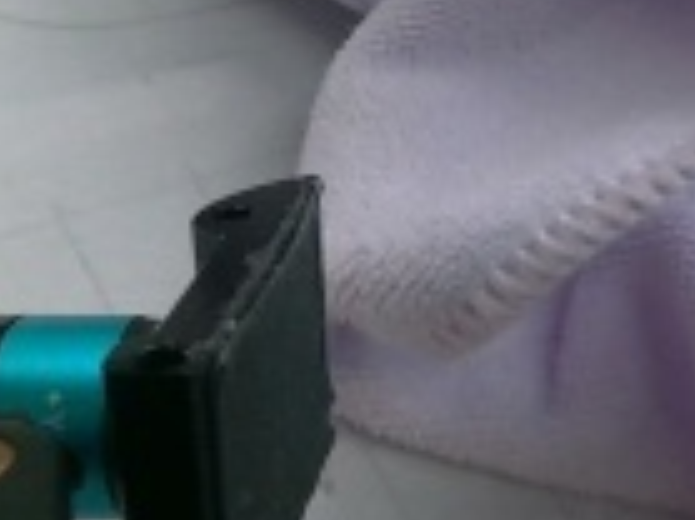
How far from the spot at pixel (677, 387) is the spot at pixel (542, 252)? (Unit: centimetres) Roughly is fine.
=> 5 cm
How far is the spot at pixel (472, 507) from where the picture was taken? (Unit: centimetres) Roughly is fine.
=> 14 cm
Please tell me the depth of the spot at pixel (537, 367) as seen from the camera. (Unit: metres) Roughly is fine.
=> 0.14 m
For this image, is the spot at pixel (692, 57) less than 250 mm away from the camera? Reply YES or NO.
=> YES
